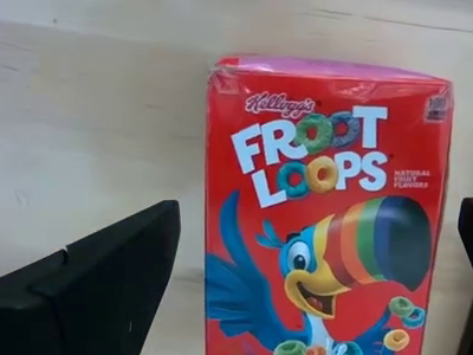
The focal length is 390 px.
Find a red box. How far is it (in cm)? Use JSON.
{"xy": [328, 130], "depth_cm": 11.1}
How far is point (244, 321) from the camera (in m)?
0.123
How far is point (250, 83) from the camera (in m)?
0.107
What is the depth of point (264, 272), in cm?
12.0
